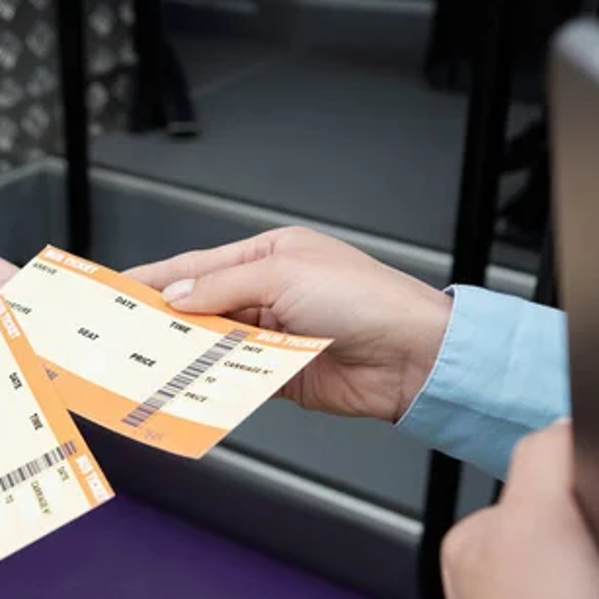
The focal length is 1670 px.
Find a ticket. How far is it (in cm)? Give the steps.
Location: (147, 356)
Edge pixels: (2, 293), (264, 399)
Apparent span = sqrt((264 - 2)^2 + (399 - 293)^2) = 283 px
Physical span: about 16.0 cm
Depth = focal length * physical span / apparent span = 1670 * 16.0 / 283 = 94.4 cm
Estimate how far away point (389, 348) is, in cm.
98.6
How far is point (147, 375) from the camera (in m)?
0.940
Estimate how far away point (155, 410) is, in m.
0.910
